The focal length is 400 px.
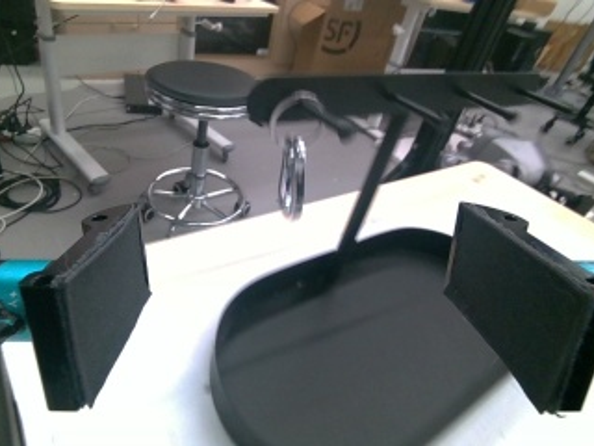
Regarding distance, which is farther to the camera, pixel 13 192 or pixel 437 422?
pixel 13 192

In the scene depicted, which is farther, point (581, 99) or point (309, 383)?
point (581, 99)

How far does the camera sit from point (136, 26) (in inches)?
60.29

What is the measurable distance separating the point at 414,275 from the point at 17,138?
1.662m

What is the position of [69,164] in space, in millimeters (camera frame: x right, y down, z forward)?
(-861, -221, 1451)

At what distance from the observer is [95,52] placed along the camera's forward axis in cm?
148.3

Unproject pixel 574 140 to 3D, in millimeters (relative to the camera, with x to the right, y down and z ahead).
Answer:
(1975, -591, 3050)

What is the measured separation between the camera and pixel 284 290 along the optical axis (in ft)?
1.109

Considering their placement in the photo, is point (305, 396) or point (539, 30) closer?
point (305, 396)

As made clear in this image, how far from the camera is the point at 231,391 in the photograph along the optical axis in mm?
264

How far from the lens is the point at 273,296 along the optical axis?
0.330 metres

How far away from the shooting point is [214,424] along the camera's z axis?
0.806 feet

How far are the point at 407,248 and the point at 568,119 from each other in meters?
3.351

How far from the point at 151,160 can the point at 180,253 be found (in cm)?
135.8

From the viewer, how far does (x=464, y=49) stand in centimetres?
129.7

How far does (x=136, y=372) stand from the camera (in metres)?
0.258

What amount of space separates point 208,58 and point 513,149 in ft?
5.819
